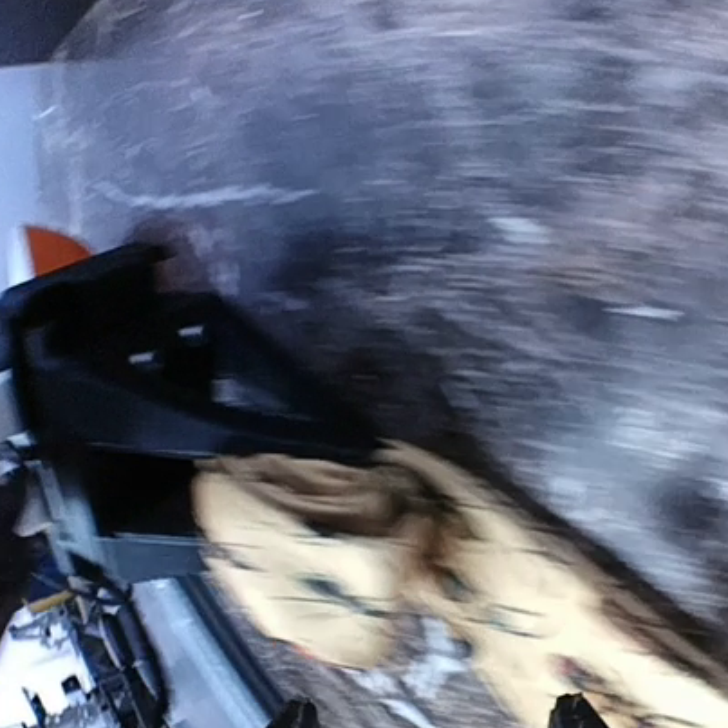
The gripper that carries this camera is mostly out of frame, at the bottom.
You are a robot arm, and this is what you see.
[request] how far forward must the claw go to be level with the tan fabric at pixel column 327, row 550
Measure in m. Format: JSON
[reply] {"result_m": 0.038}
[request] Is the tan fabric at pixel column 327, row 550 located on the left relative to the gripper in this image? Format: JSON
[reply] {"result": true}
